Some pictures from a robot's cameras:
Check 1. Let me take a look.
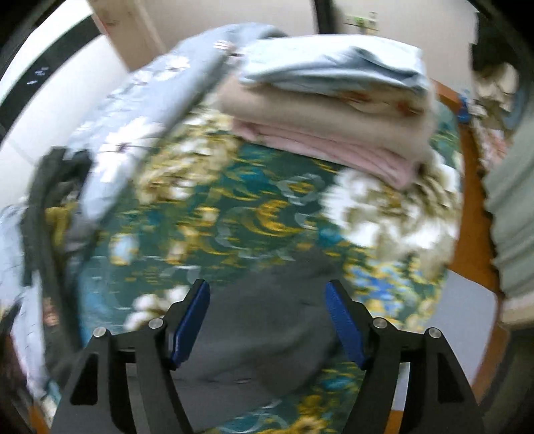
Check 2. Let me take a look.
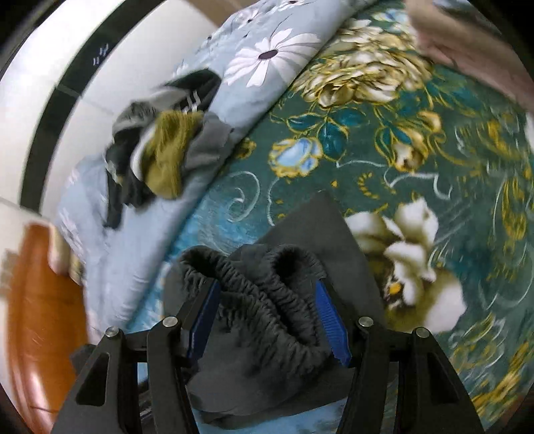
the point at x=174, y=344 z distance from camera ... 6.7 centimeters
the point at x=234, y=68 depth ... 33.9 centimeters
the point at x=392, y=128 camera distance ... 18.8 centimeters
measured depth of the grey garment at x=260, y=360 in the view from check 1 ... 19.8 centimeters
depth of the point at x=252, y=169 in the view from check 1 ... 31.2 centimeters
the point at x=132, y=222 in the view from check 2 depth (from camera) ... 44.8 centimeters
